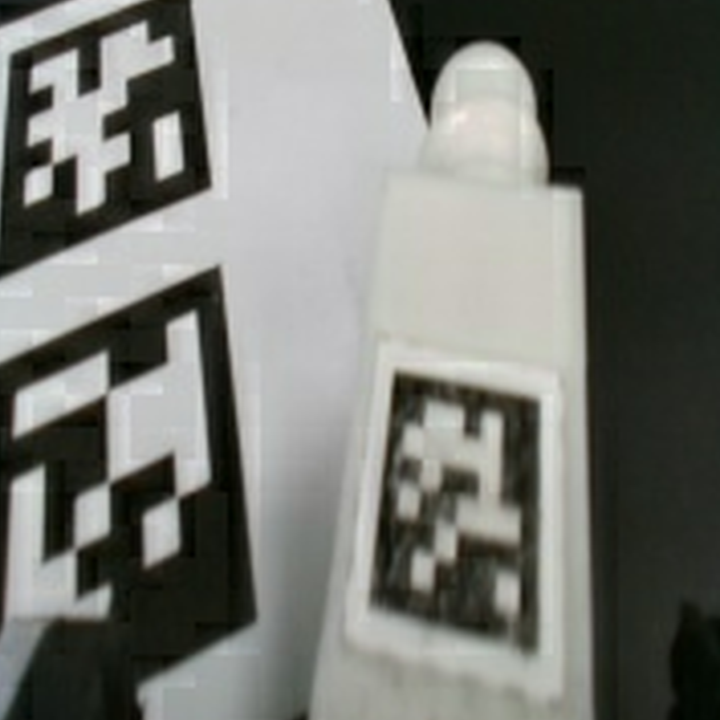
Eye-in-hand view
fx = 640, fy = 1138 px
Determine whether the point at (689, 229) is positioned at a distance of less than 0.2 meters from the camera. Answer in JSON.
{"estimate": true}
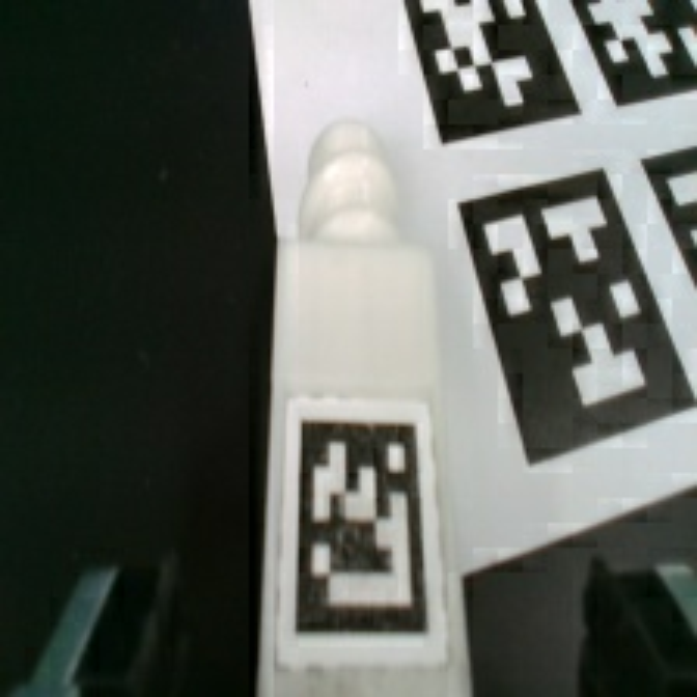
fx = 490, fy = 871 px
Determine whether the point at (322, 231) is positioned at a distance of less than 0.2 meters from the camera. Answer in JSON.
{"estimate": true}
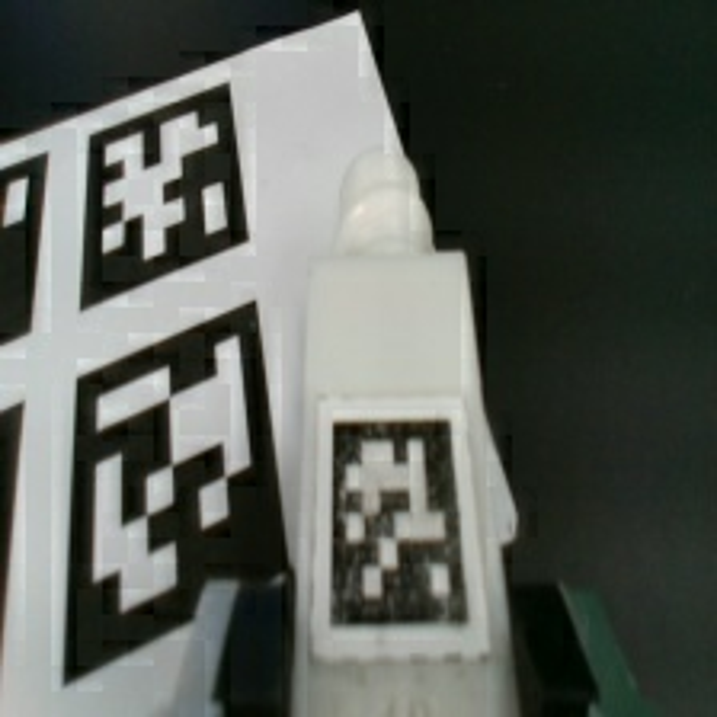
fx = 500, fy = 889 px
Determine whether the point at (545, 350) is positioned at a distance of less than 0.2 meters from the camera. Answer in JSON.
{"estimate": true}
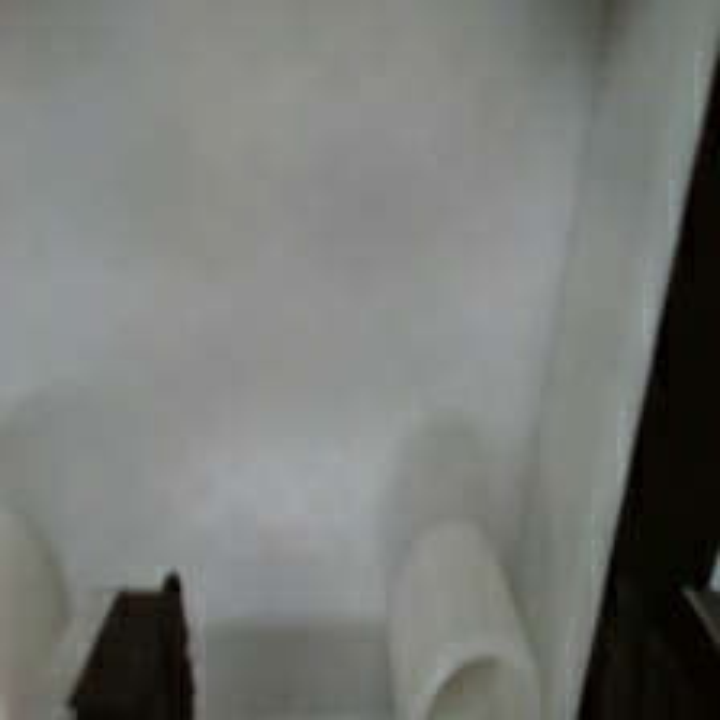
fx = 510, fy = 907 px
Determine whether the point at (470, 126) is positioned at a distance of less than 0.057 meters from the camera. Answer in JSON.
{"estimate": false}
